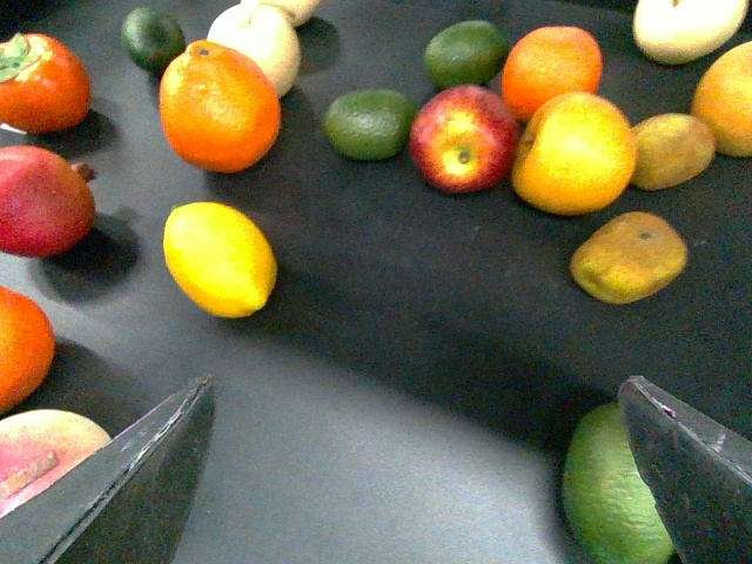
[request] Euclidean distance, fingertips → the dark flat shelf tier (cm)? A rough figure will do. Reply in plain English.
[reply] The straight-line distance between the gripper tips and the dark flat shelf tier is 18cm.
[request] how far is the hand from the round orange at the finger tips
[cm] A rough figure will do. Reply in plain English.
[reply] The gap between the jaw tips and the round orange is about 31cm.
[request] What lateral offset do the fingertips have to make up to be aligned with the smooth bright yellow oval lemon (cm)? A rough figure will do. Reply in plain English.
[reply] Measured sideways from the fingers, the position of the smooth bright yellow oval lemon is 10cm to the left.
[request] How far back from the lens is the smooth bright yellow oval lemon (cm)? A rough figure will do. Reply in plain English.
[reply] Relative to the camera, the smooth bright yellow oval lemon sits at a depth of 29cm.
